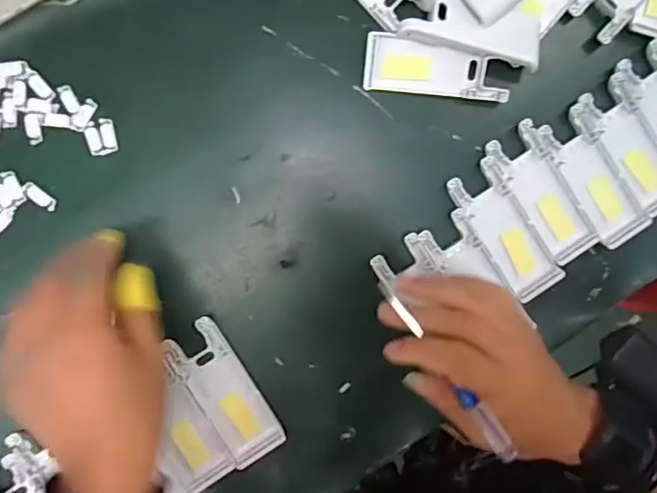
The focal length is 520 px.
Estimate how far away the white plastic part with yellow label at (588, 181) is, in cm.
38.8
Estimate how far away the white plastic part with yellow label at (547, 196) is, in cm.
38.6
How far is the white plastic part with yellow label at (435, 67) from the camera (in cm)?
37.3
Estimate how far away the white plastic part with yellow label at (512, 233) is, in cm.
38.2
